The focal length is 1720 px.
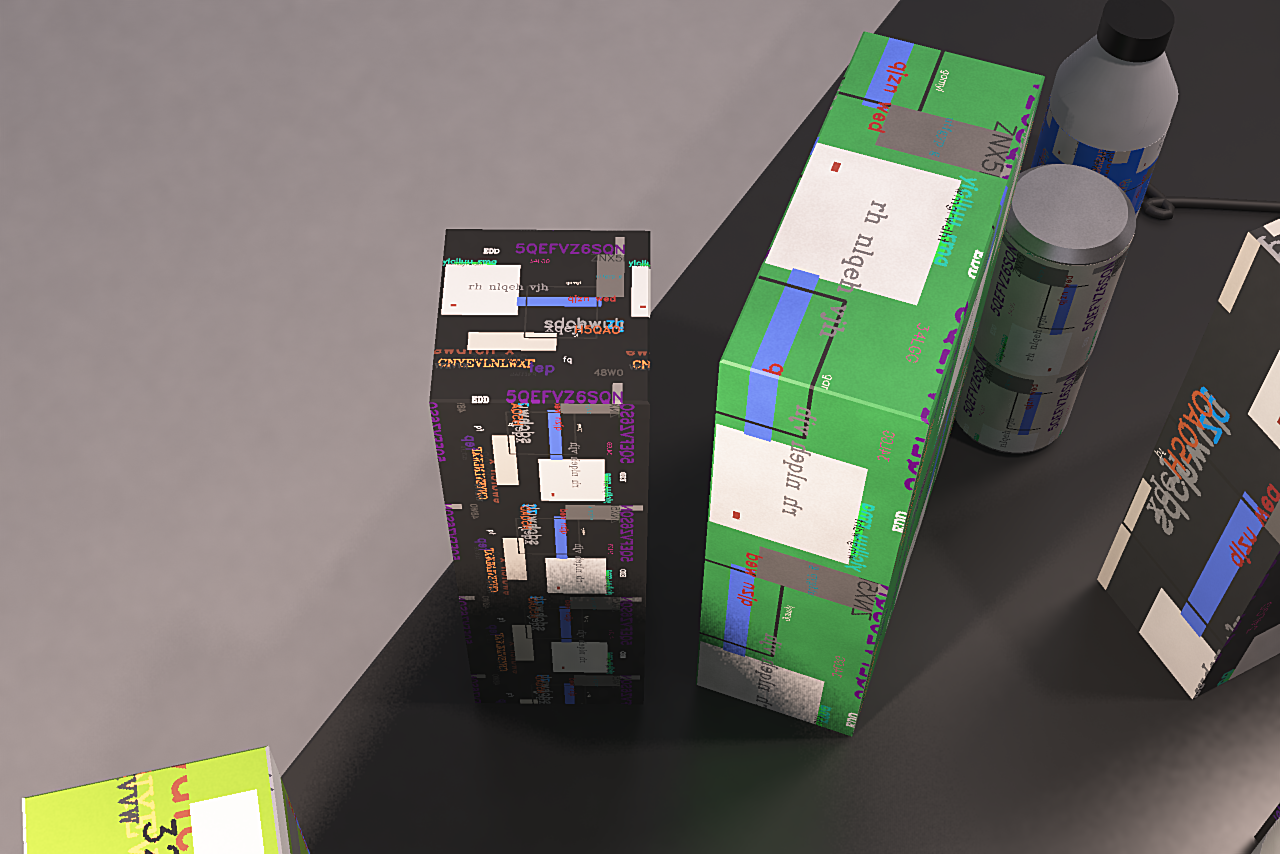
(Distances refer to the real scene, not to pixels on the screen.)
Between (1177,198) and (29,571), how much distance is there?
1.062 meters

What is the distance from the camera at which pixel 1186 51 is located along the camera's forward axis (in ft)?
3.006

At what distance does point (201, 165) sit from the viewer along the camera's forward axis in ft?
5.882

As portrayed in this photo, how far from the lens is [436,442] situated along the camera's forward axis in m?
0.541

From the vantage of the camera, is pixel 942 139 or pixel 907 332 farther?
pixel 942 139

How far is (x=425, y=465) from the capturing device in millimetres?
1572

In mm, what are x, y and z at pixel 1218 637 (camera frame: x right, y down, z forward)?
(221, 80, 655)

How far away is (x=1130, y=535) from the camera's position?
2.247 ft

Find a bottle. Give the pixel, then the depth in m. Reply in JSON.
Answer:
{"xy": [1114, 98], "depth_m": 0.745}

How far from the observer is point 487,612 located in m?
0.628

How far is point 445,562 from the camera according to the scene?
151.2cm

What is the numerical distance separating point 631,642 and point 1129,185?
1.067 ft

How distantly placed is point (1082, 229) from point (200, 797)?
39.8 cm

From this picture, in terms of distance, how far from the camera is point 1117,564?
2.306 feet

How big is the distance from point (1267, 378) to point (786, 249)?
0.548 ft

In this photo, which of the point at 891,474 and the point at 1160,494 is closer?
the point at 891,474

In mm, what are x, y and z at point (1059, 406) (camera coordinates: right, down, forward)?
(179, -9, 734)

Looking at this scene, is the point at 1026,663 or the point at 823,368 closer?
the point at 823,368

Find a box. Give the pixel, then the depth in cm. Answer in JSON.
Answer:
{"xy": [853, 373], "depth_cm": 51.8}
